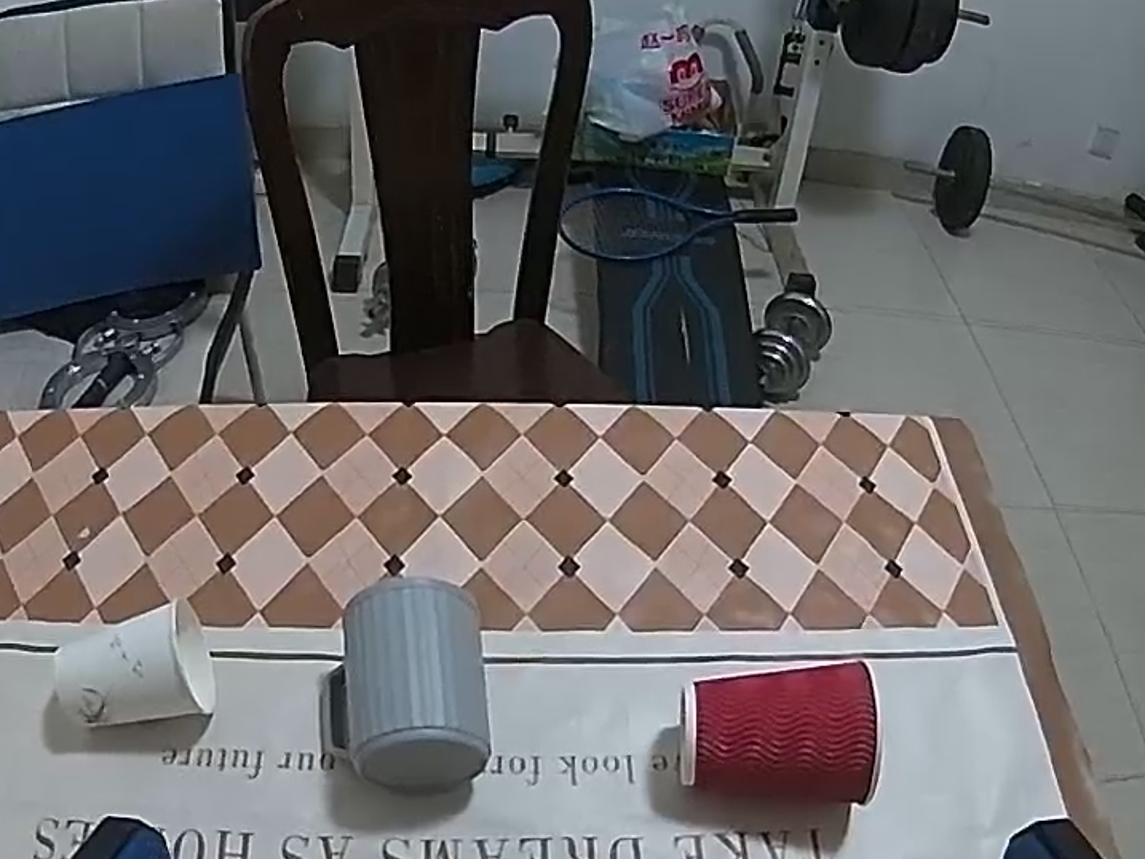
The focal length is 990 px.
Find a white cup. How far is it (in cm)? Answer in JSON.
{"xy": [146, 668], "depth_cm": 53.4}
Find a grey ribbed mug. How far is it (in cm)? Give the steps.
Pixel: (412, 682)
Endpoints: (395, 579), (413, 790)
Size in the image = √((413 − 395)² + (790 − 579)²) = 212 px
Physical size ≈ 12.2 cm
Depth = focal length × physical size / size in the image = 990 × 12.2 / 212 = 57.0 cm
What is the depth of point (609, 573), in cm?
68.5
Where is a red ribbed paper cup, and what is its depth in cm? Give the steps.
Pixel: (767, 732)
Endpoints: (682, 733), (877, 733)
Size in the image = 877 − 682 = 195 px
Physical size ≈ 11.0 cm
Depth = focal length × physical size / size in the image = 990 × 11.0 / 195 = 55.8 cm
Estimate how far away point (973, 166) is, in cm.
230.0
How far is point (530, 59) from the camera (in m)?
2.231
